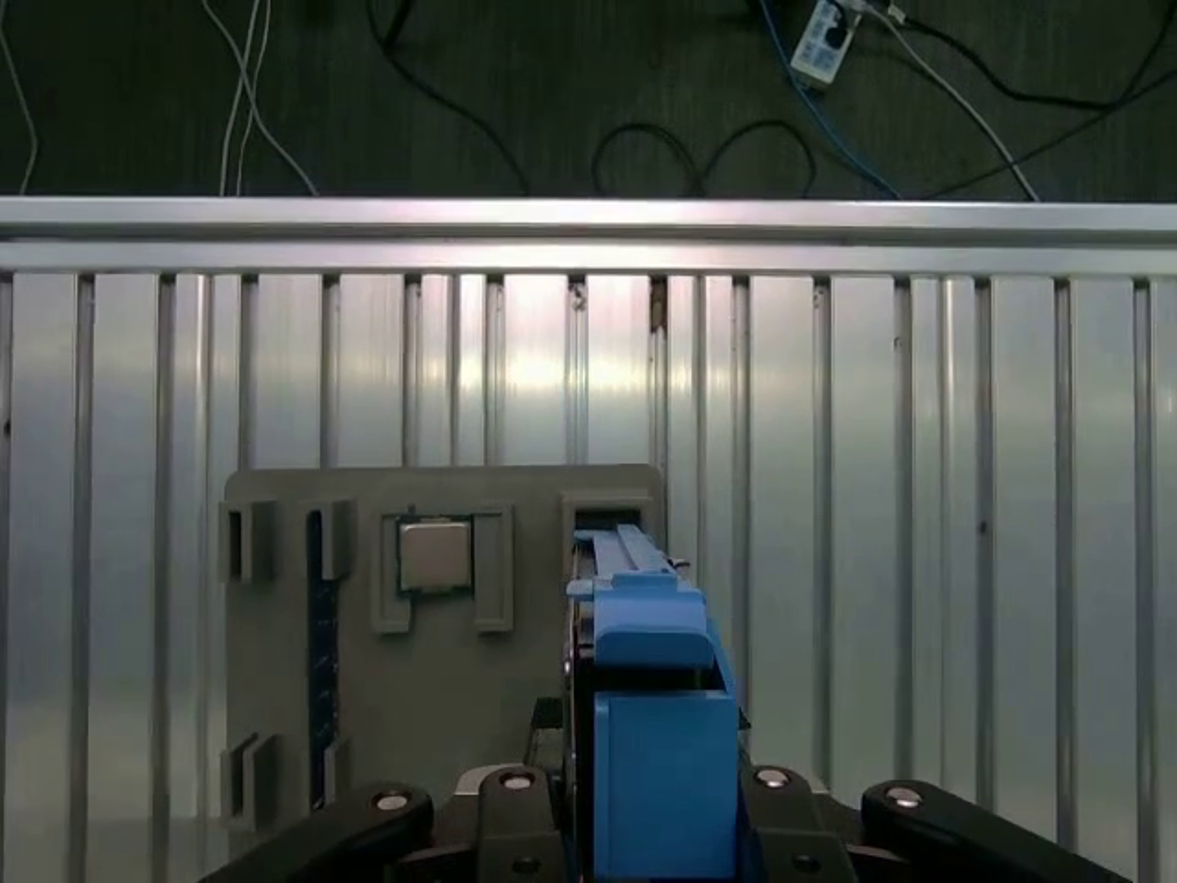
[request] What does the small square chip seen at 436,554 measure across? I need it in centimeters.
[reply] I'd put it at 3.2 centimeters.
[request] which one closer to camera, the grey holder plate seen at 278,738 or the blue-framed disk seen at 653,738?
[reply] The blue-framed disk is the nearer one.
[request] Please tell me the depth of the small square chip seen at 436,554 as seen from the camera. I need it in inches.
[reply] The depth is 13.2 inches.
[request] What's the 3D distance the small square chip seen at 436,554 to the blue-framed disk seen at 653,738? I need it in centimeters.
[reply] Approximately 23.9 centimeters.
